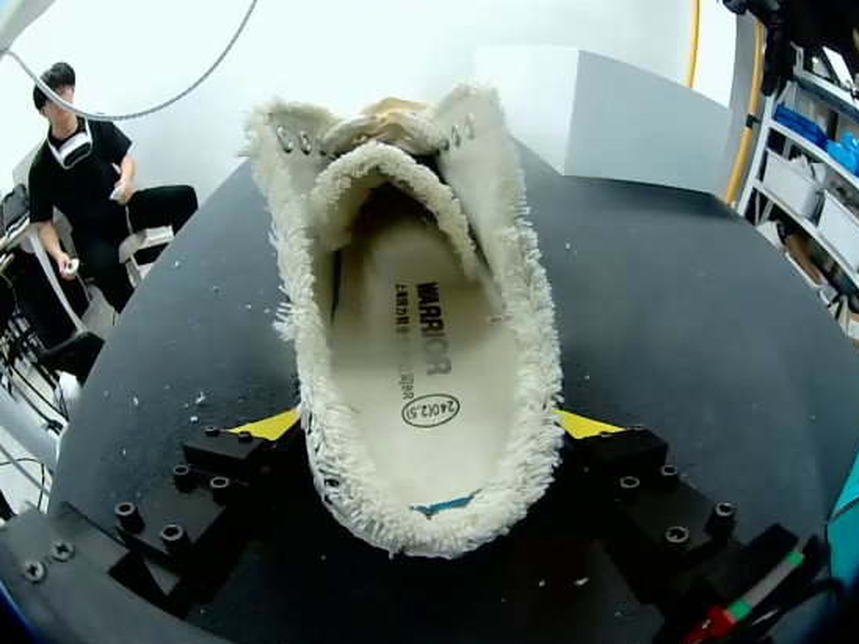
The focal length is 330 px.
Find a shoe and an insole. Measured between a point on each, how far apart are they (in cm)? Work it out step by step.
Shoe: at (417, 317), depth: about 12.3 cm
Insole: at (424, 354), depth: about 11.1 cm
Difference in the image plane: about 1.2 cm
Depth difference = 12.3 - 11.1 = 1.2 cm
Distance = sqrt(difference in the image plane^2 + depth difference^2) = sqrt(1.2^2 + 1.2^2) = 1.7 cm
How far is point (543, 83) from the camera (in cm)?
30.9
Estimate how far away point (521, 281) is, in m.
0.09
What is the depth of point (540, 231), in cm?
22.4
